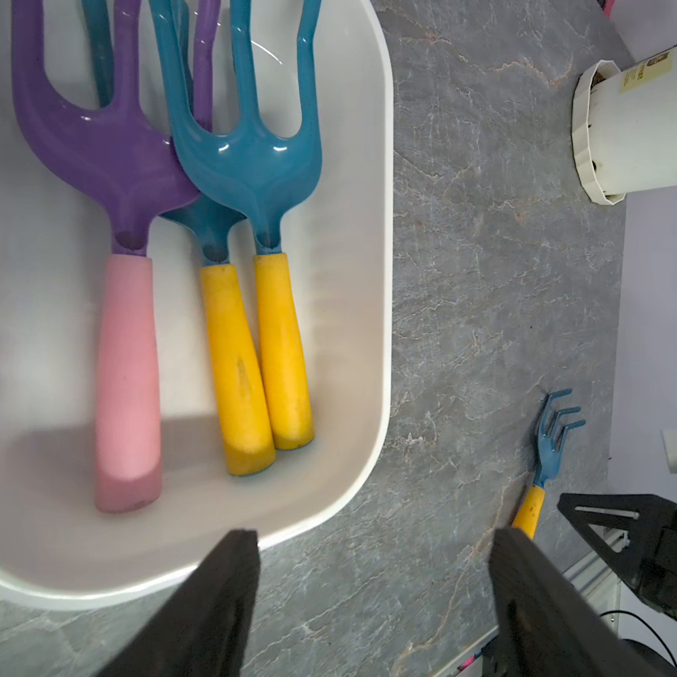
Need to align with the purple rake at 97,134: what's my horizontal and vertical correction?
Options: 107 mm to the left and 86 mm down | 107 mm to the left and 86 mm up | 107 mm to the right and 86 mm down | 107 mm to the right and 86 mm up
107 mm to the left and 86 mm up
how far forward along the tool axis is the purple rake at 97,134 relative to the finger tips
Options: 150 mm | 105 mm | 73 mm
105 mm
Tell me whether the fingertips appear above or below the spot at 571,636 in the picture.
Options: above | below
above
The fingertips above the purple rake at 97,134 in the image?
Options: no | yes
no
